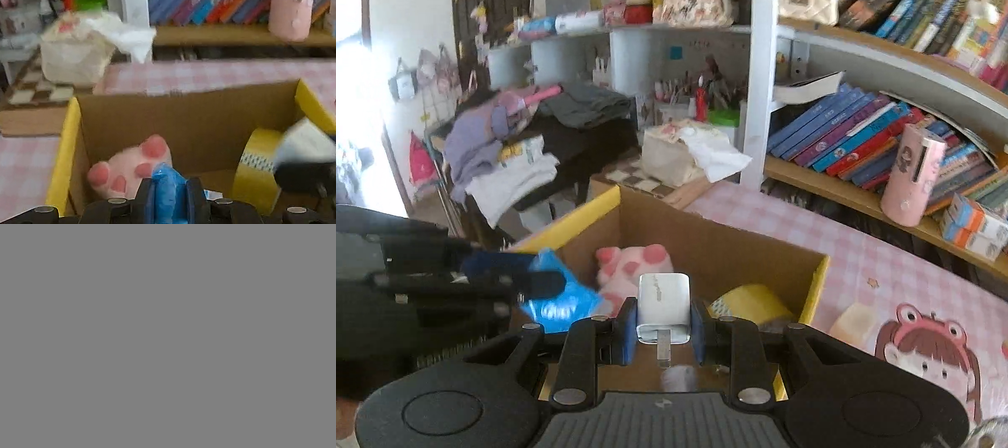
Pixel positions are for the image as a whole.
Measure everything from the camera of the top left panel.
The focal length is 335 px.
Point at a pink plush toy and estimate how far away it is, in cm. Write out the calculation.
Position in the image: (135, 166)
Edge pixels: (94, 191), (170, 152)
Apparent size = √((170 - 94)² + (191 - 152)²) = 85 px
Physical size ≈ 8.2 cm
Distance from the camera = focal length × physical size / apparent size = 335 × 8.2 / 85 = 32.3 cm
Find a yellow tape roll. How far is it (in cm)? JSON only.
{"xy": [256, 167], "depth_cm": 29.6}
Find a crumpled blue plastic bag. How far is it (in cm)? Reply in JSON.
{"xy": [169, 200], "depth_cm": 13.2}
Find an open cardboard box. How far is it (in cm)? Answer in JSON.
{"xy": [173, 110], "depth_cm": 33.7}
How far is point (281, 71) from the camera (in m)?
0.603
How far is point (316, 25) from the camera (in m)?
0.689
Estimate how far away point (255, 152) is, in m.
0.302
